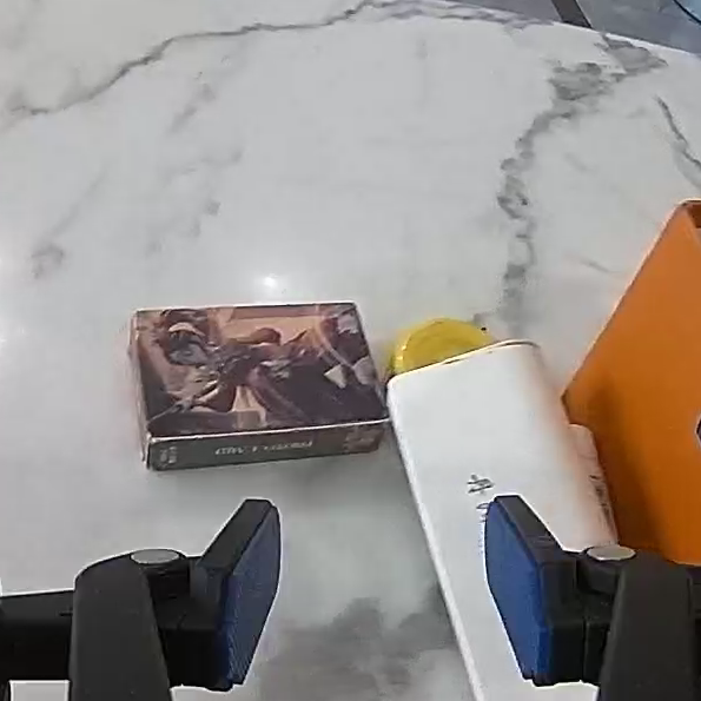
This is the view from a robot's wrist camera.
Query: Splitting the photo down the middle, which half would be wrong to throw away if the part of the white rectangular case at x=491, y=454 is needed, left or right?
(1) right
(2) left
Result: (1) right
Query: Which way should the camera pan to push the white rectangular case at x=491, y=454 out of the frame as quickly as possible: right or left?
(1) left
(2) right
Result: (1) left
